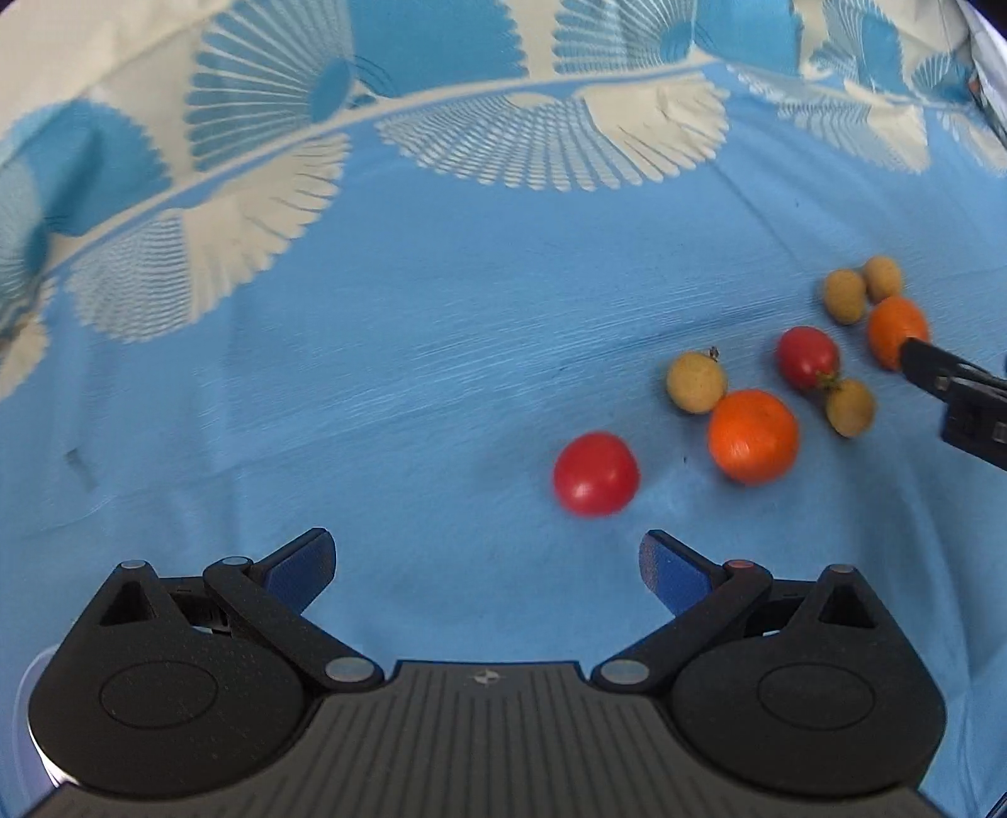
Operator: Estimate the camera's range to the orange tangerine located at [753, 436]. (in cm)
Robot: 15.2 centimetres
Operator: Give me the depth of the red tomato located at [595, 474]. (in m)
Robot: 0.156 metres
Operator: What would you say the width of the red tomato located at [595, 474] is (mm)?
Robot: 30 millimetres
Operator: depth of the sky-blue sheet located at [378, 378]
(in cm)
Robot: 20.6 centimetres
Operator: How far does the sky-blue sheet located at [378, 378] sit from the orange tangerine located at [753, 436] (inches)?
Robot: 6.2 inches
